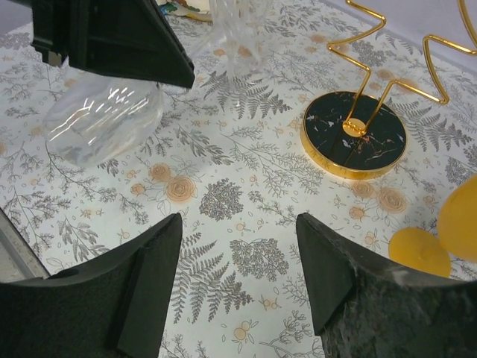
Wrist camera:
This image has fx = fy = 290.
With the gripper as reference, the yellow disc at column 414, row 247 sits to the right.
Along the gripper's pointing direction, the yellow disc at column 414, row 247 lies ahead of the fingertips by 3.5 inches.
